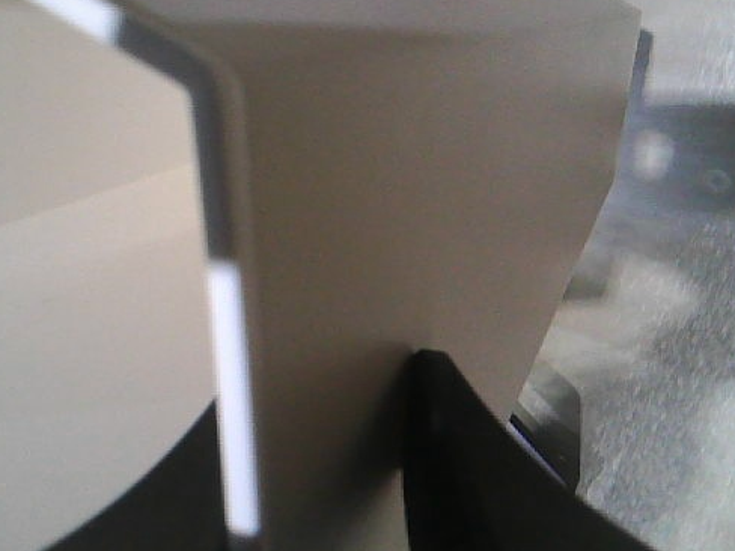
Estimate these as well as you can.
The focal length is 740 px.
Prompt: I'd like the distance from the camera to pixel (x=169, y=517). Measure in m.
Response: 0.074

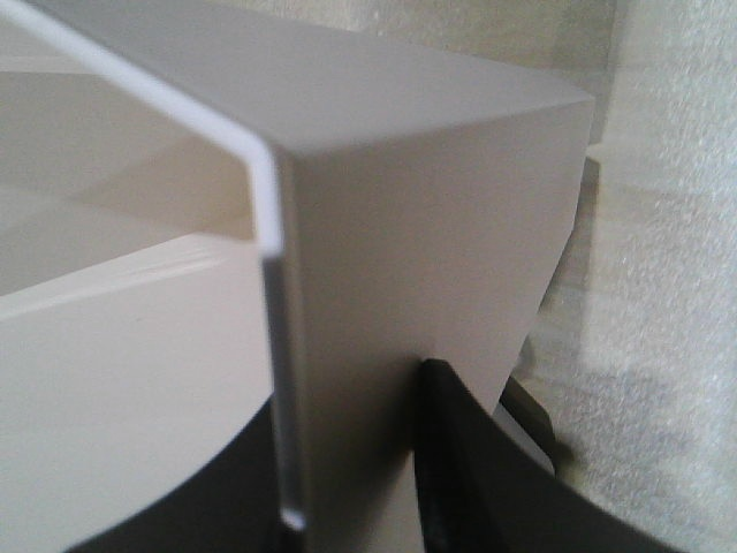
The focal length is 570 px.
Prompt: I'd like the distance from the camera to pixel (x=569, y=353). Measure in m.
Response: 0.697

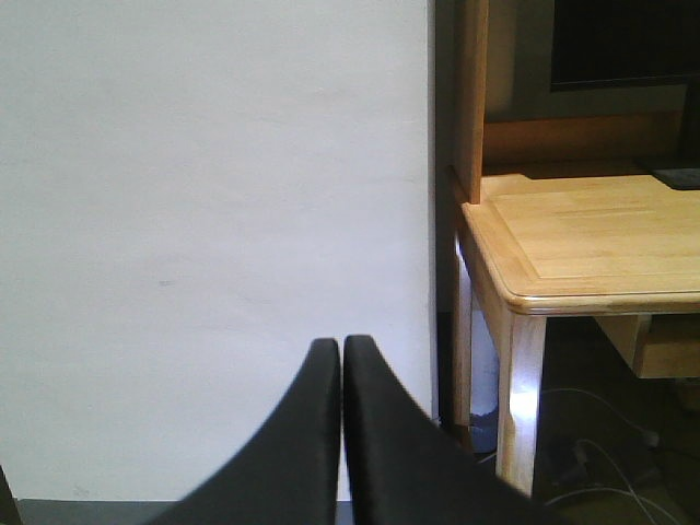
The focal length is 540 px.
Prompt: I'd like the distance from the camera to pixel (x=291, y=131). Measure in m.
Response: 0.801

